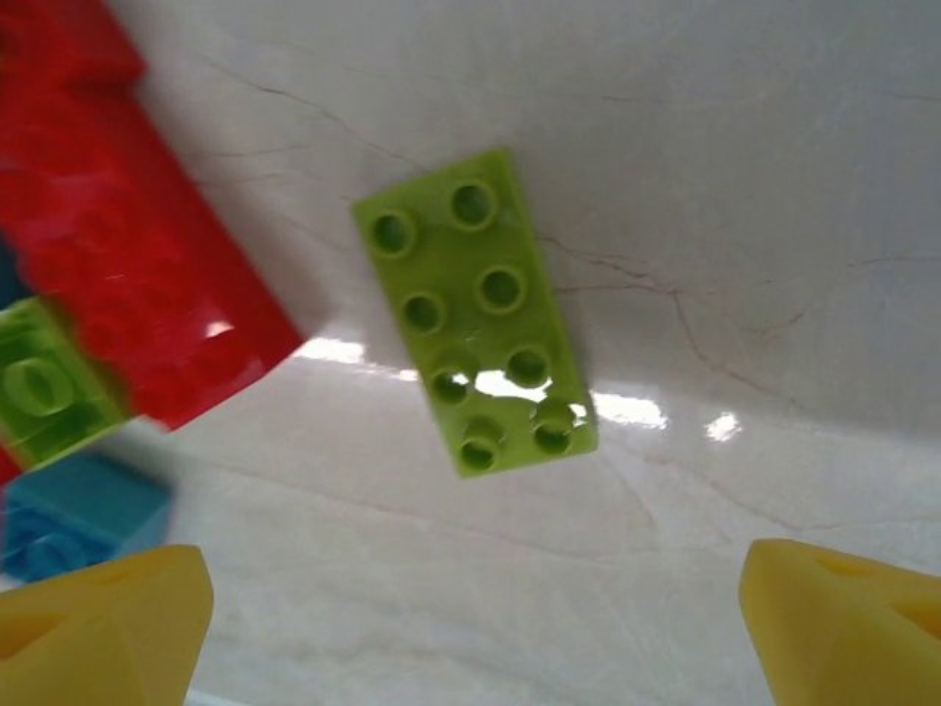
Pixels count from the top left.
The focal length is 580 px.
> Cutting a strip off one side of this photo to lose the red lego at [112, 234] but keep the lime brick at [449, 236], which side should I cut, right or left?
left
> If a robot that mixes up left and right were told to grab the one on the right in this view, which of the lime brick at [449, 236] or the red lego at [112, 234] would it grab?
the red lego
